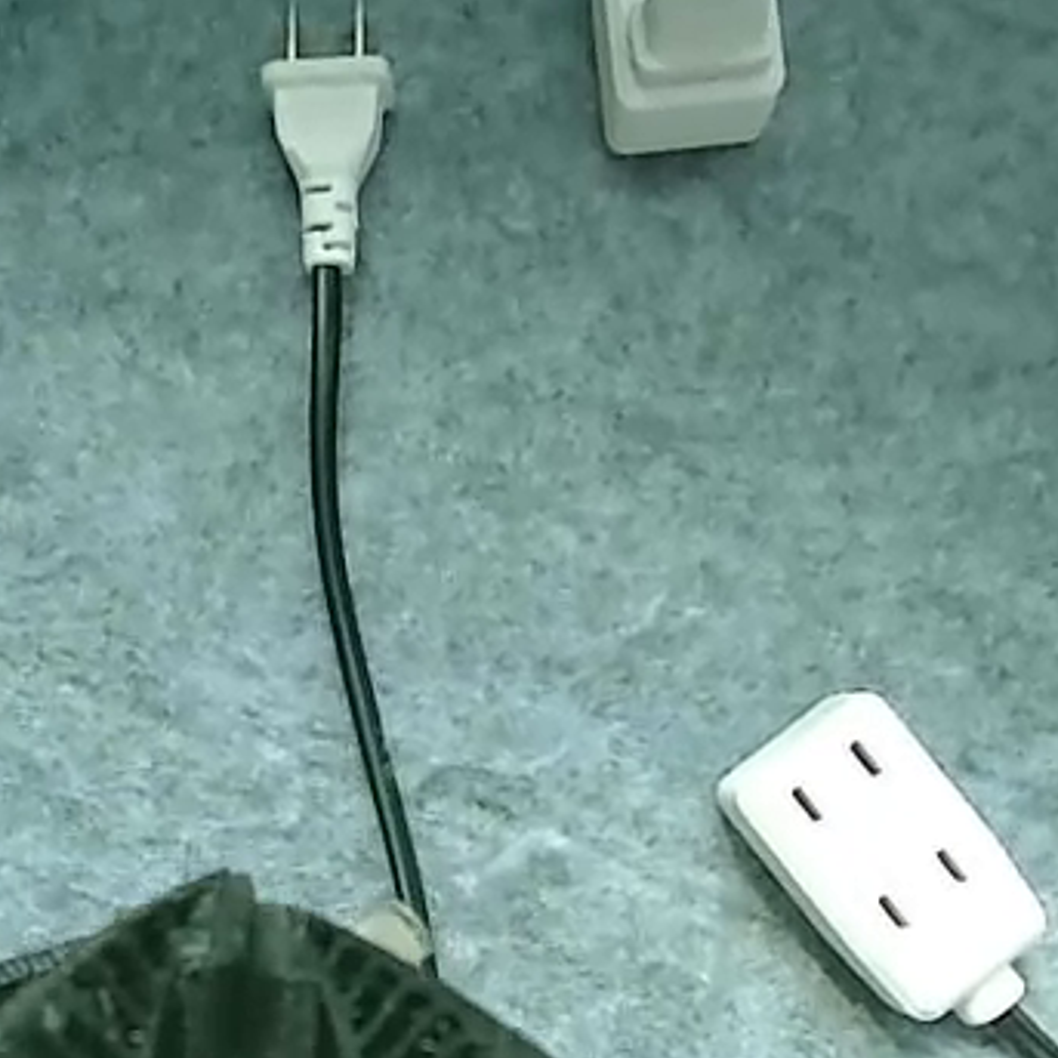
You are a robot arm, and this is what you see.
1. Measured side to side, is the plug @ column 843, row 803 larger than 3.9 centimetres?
no
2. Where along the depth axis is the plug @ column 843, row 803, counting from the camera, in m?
Maybe 0.190 metres.
